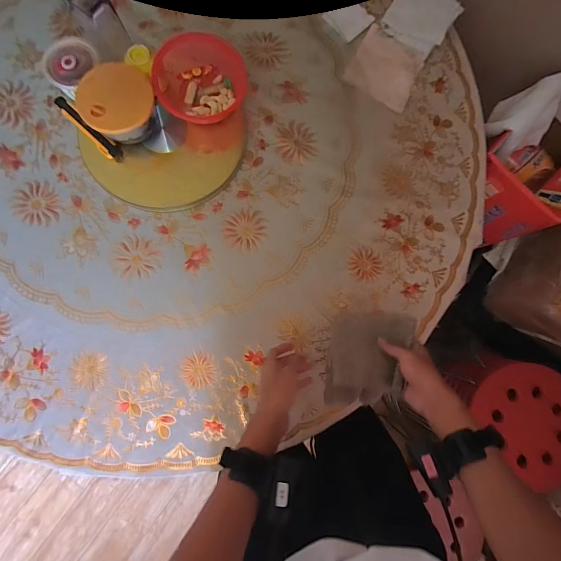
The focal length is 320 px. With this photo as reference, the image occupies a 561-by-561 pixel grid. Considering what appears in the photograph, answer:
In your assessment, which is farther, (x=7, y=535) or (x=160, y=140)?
(x=7, y=535)

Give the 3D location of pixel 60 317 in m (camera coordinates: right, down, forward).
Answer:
(-0.410, 0.069, 0.591)

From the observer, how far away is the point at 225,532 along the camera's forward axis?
356mm

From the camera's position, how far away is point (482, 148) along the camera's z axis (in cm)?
69.7

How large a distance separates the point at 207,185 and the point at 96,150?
222 millimetres

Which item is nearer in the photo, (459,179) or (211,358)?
(211,358)

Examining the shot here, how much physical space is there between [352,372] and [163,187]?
1.635 ft

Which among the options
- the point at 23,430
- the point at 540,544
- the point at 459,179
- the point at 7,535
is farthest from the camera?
the point at 7,535

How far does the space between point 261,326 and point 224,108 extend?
44.3 centimetres

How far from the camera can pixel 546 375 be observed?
789 mm

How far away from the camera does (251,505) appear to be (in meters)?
0.380

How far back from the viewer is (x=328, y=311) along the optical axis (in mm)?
637

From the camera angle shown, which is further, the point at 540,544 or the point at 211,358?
the point at 211,358

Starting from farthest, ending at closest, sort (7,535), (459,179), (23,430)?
1. (7,535)
2. (459,179)
3. (23,430)

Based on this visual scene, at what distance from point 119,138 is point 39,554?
1.508m

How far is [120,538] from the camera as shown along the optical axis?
3.869 feet

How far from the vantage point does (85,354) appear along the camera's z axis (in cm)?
59.2

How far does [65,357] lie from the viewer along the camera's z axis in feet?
1.939

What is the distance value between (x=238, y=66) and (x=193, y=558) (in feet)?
2.547

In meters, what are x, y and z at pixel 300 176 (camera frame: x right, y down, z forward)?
(0.042, -0.219, 0.663)

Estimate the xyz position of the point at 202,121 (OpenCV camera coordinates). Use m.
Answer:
(-0.154, -0.311, 0.621)

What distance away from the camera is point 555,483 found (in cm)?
75.3

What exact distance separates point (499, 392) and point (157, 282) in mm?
845
